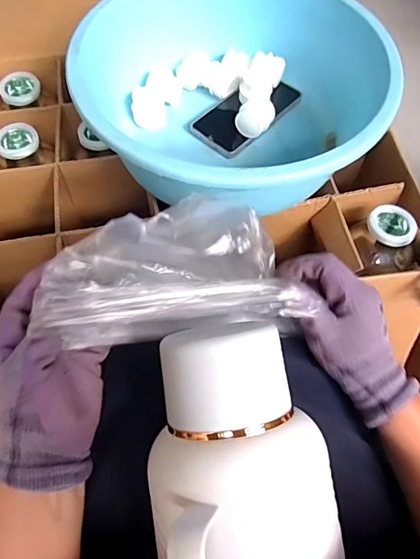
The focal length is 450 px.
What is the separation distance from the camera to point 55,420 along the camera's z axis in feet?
0.969

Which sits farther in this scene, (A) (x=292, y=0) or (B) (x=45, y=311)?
(A) (x=292, y=0)

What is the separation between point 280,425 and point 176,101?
48.3 centimetres

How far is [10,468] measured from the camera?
0.284 m

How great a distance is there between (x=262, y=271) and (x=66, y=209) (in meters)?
0.349

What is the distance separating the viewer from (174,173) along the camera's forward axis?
0.417m

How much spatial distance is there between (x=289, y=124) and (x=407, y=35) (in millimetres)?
1354

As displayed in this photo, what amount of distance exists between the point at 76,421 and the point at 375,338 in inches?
9.20

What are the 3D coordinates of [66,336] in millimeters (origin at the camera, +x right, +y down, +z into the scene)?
(-108, 43, 338)

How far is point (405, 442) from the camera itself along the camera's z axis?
0.351 metres

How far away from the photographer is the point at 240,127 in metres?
0.576

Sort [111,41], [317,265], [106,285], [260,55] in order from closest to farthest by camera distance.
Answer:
[106,285], [317,265], [111,41], [260,55]

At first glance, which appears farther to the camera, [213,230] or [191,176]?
[191,176]

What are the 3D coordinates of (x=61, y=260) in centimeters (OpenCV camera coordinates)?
(-10.7, -1.4, 32.0)

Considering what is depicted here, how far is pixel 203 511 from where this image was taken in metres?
0.255

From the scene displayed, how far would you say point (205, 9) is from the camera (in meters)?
0.595

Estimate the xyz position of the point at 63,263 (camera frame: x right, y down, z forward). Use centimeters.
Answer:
(-10.5, -1.2, 32.1)

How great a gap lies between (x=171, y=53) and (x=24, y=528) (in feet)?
1.919

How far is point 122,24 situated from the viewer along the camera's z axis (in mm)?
555

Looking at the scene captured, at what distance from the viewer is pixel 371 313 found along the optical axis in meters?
0.356

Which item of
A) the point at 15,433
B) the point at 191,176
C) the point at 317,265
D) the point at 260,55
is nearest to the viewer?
the point at 15,433

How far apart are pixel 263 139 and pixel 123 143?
25.7 cm

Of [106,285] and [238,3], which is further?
[238,3]
